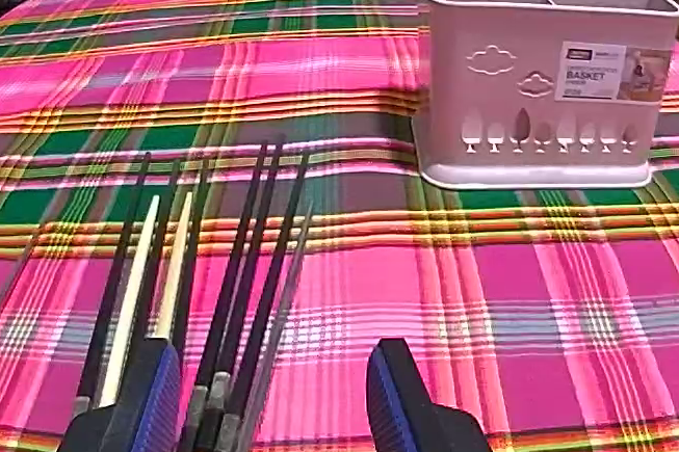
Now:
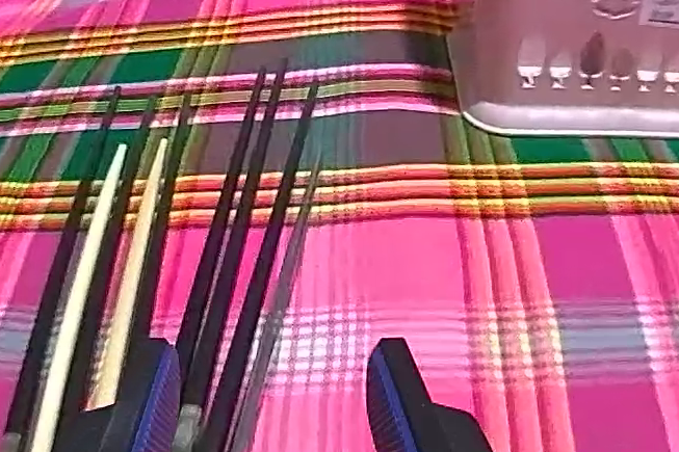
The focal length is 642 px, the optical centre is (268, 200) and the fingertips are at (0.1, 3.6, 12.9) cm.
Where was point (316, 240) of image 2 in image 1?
[310, 264]
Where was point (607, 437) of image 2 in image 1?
[529, 392]
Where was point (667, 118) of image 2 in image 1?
[584, 173]
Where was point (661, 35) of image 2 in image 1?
[573, 108]
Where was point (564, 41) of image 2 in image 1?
[496, 116]
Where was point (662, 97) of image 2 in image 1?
[579, 156]
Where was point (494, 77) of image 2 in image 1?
[444, 145]
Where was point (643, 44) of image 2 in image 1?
[559, 115]
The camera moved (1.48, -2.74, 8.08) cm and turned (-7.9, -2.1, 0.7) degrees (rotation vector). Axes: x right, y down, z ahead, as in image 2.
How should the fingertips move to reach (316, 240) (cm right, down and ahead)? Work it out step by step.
In image 1: (310, 264)
Lens distortion: small
Without the rotation = (310, 264) rotated by (7.9, 2.1, -0.7) degrees = (334, 175)
Disparity in y = 175 - 240 = -65 px
Pixels from centre = 175 - 200 = -25 px
Depth = (focal length * move down - pixels from centre * move ahead) / disparity = (642 * (-2.74) - (-25) * 8.08) / (-65) = (-1759.08 - (-202)) / (-65) = -1557.08 / (-65) = 24.0 cm
Right of the camera = (x - centre x) * depth / focal length = (316 - 268) * 24.0 / 642 = 1.8 cm
Down from the camera = (y - centre y) * depth / focal length = (240 - 200) * 24.0 / 642 = 1.5 cm
Offset = (right, down, depth) - fingertips = (1.8, 1.5, 24.0) - (0.1, 3.6, 12.9) = (1.7, -2.1, 11.1) cm
Between the fingers? no
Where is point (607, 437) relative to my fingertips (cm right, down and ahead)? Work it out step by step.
In image 1: (529, 392)
Lens distortion: too large to triangulate
Depth by eye ~ 16.3 cm
Right of the camera ~ 10.2 cm
Down from the camera ~ 7.1 cm
Offset = (right, down, depth) - fingertips = (10.2, 7.1, 16.3) - (0.1, 3.6, 12.9) = (10.1, 3.5, 3.4) cm
Between the fingers? no
